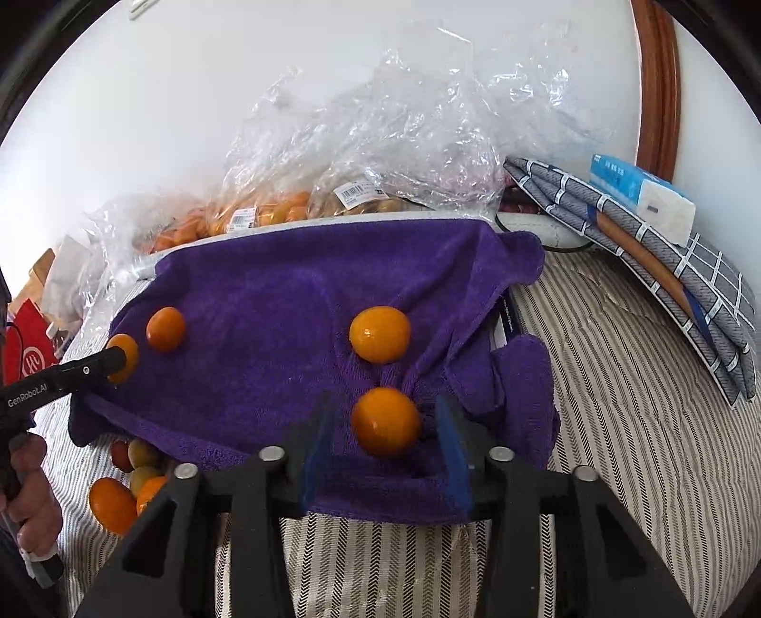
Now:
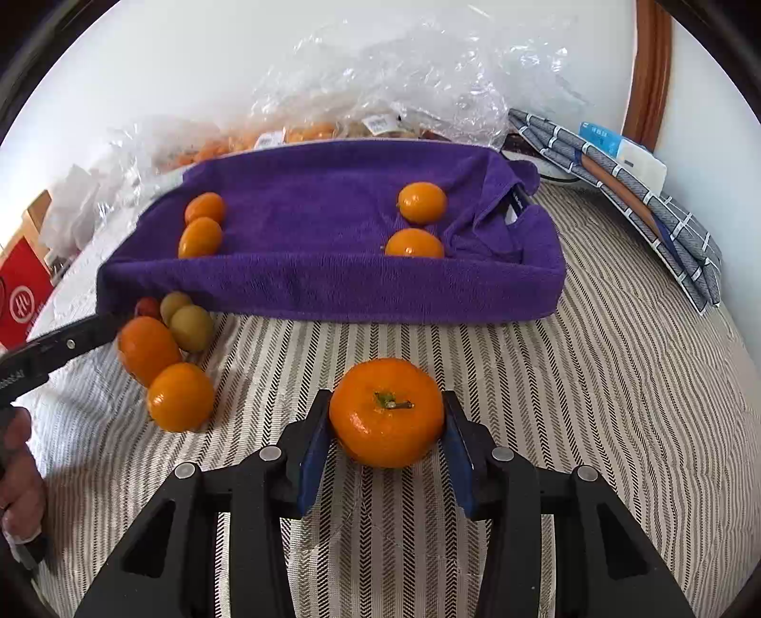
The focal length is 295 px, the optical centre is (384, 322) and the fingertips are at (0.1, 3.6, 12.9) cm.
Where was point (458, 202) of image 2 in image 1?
[435, 313]
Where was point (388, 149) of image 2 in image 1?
[358, 234]
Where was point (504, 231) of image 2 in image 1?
[487, 366]
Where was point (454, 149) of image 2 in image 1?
[436, 228]
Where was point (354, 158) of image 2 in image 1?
[320, 249]
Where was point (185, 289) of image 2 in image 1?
[145, 440]
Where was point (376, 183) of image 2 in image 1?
[344, 285]
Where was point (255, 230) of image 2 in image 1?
[211, 360]
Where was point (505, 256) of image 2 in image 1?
[484, 418]
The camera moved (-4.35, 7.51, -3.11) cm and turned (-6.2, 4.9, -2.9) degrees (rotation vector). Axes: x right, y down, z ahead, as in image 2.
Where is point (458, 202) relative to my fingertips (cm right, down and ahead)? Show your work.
In image 1: (435, 313)
Lens distortion: too large to triangulate
Depth ≈ 22.3 cm
Right of the camera ≈ 6.1 cm
Down from the camera ≈ -9.9 cm
Offset = (right, down, depth) - fingertips = (6.1, -9.9, 22.3) - (0.1, 3.6, 12.9) = (6.0, -13.5, 9.4) cm
Between the fingers? no
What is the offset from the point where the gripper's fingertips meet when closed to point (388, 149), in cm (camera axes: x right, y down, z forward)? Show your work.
In image 1: (358, 234)
Lens distortion: large, but it mostly cancels out here
Corrected for the turn = (358, 234) rotated by (6.2, -4.9, 2.9) degrees = (336, 195)
Parallax in x = 336 - 388 = -52 px
Pixels from centre = 336 - 384 = -48 px
Depth = (focal length * move right - pixels from centre * move ahead) / parallax = (295 * (-4.35) - (-48) * (-3.11)) / (-52) = (-1283.25 - 149.28) / (-52) = -1432.53 / (-52) = 27.5 cm
Right of the camera ≈ 0.4 cm
Down from the camera ≈ -18.5 cm
Offset = (right, down, depth) - fingertips = (0.4, -18.5, 27.5) - (0.1, 3.6, 12.9) = (0.3, -22.1, 14.6) cm
Between the fingers? no
